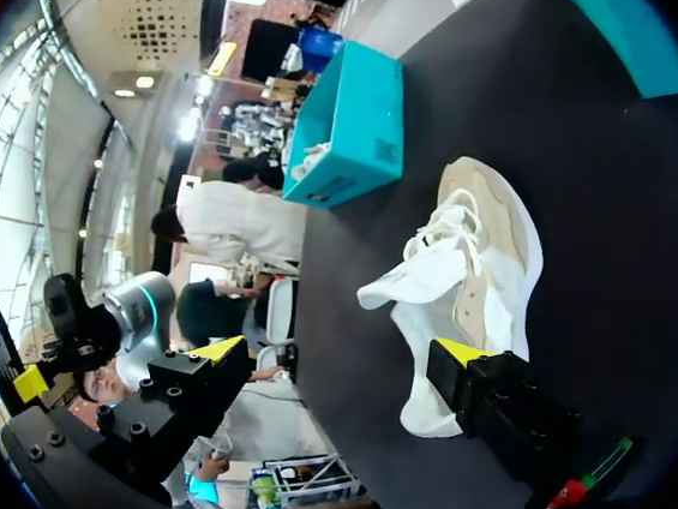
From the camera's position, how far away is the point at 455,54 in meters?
0.295

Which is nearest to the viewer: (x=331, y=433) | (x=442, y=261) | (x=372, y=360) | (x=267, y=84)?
(x=442, y=261)

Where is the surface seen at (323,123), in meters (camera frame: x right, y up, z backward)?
(-0.051, 0.428, -0.745)

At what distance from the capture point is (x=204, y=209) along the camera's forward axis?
3.642 ft

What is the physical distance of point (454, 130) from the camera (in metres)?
0.312

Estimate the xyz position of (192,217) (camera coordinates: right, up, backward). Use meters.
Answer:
(-0.724, 0.178, -1.092)

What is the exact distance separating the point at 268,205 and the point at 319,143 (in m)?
0.630

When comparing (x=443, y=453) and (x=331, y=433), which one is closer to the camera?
(x=443, y=453)

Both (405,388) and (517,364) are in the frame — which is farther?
(405,388)

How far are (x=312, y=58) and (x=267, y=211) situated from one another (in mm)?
2375

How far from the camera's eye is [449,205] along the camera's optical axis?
0.215 meters

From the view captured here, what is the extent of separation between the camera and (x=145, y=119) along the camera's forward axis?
408.1 cm

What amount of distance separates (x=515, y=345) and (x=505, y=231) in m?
0.103

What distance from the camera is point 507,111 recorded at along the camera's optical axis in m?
0.224

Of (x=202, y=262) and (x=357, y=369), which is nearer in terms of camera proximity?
(x=357, y=369)

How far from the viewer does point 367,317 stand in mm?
481

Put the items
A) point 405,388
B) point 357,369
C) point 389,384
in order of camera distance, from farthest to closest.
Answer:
point 357,369, point 389,384, point 405,388

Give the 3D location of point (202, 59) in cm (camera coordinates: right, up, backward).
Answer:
(-327.8, 463.1, -400.8)

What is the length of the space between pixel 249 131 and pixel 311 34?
251.5 centimetres

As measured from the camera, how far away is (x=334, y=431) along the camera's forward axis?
53.9 centimetres

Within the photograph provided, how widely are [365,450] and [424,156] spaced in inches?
22.38

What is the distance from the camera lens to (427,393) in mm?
203

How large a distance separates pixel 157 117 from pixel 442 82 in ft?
21.854
